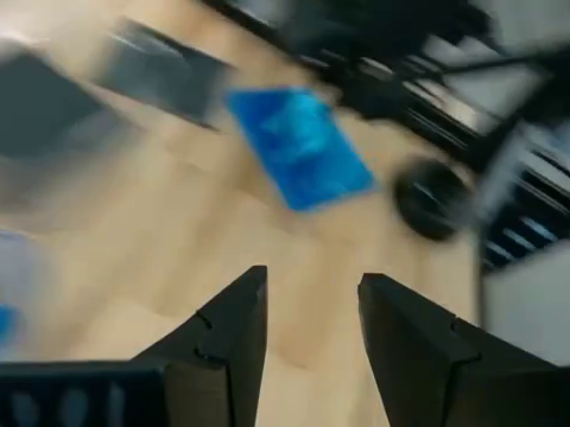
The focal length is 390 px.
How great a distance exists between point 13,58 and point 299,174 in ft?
1.12

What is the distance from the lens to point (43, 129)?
1.248 feet

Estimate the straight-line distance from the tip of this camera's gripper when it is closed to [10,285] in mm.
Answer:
295

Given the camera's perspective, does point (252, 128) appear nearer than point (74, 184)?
No

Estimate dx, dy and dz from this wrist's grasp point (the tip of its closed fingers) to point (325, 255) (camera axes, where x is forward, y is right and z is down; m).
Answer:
(0.333, 0.038, 0.028)

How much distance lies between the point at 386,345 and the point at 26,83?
46.2 centimetres

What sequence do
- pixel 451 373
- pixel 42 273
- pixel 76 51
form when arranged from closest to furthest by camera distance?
pixel 451 373, pixel 42 273, pixel 76 51

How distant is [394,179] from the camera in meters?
0.54

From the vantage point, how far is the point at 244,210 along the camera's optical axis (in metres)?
0.44

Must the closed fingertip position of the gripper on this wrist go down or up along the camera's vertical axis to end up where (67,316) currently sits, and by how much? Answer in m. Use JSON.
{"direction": "down", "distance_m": 0.062}

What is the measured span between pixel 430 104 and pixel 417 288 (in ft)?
1.04

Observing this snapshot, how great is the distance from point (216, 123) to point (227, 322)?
44.2 centimetres

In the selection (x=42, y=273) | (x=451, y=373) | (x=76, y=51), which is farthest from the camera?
(x=76, y=51)

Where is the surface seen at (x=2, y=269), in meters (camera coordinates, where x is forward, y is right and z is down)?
(0.300, -0.224, 0.045)

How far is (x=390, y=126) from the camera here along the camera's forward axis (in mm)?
608

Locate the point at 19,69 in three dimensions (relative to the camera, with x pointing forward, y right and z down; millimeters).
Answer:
(405, -284, -154)

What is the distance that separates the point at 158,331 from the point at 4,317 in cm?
11.2

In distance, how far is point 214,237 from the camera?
0.40 metres

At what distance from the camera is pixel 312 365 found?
0.37 m

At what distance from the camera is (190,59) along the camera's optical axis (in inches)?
20.85

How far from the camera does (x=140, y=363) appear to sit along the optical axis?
0.118ft

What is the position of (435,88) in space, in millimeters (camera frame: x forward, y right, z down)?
(660, 257, -214)

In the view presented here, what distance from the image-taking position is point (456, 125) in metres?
0.62

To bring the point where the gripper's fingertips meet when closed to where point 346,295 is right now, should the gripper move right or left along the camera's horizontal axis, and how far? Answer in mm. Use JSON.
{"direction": "right", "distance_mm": 59}

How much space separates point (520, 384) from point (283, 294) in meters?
0.36

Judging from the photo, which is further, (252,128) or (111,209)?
(252,128)

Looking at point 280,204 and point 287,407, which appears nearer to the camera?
point 287,407
